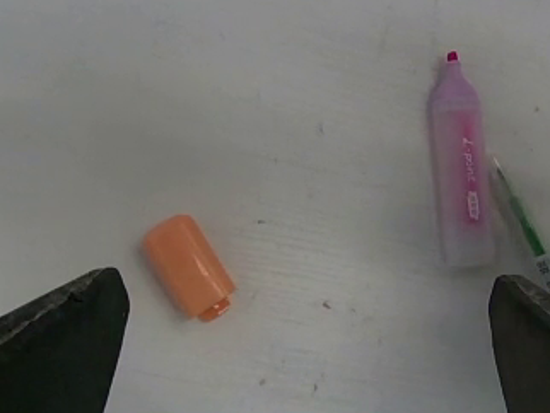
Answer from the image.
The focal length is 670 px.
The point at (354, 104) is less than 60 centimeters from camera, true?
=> Yes
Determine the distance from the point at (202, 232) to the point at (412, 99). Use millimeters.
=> Around 119 millimeters
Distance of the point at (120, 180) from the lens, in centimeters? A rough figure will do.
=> Around 30 centimeters
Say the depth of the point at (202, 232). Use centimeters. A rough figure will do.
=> Around 30 centimeters
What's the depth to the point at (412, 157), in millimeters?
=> Around 315 millimeters
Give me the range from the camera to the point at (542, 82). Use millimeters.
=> Around 332 millimeters
